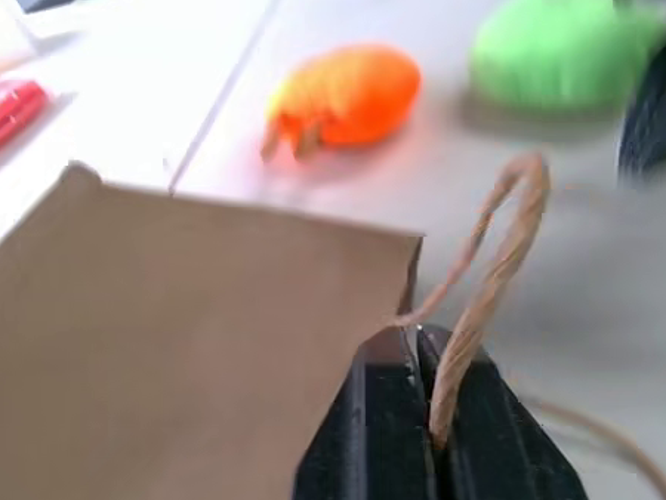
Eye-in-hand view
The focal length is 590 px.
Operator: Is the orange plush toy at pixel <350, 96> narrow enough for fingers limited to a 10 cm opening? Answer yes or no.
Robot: yes
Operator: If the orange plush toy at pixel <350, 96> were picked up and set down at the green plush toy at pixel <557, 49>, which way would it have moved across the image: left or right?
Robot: right
